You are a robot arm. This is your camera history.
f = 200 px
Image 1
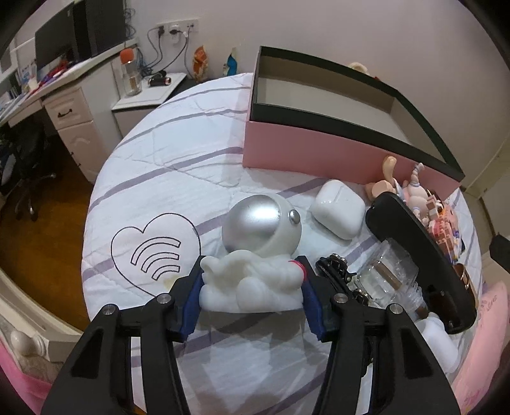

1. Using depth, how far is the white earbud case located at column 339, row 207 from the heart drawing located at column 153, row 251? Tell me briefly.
About 13.0 centimetres, straight-line.
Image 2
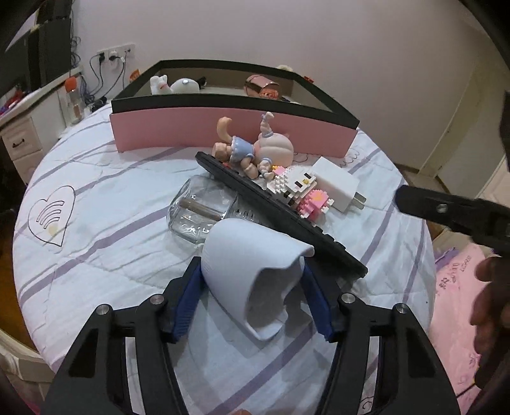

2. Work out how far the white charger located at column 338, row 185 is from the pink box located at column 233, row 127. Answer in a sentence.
It comes to 11.5 centimetres.
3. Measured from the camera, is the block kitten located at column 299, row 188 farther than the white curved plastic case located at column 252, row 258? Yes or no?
yes
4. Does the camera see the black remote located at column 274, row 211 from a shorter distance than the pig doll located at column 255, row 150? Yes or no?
yes
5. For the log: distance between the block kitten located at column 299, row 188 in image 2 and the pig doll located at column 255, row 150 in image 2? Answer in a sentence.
That's roughly 5.7 centimetres.
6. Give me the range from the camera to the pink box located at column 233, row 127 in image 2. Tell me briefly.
Somewhere near 18.3 centimetres.
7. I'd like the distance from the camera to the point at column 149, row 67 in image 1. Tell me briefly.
82.5 centimetres, roughly.
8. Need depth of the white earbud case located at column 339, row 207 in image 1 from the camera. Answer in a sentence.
The camera is 13.0 centimetres from the white earbud case located at column 339, row 207 in image 1.
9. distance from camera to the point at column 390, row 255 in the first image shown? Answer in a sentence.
I'd say 11.3 centimetres.
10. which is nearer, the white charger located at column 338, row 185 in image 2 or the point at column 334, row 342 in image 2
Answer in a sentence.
That would be the point at column 334, row 342 in image 2.
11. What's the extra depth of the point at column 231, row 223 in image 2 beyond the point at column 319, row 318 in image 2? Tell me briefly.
About 3.2 centimetres.
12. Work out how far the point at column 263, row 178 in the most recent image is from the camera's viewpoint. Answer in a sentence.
The depth is 17.7 centimetres.
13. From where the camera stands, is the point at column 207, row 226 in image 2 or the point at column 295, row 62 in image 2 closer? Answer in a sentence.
The point at column 207, row 226 in image 2 is closer to the camera.
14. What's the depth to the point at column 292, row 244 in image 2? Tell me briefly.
Maybe 9.3 centimetres.
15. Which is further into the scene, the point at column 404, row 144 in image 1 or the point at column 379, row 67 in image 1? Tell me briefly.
The point at column 379, row 67 in image 1, by depth.
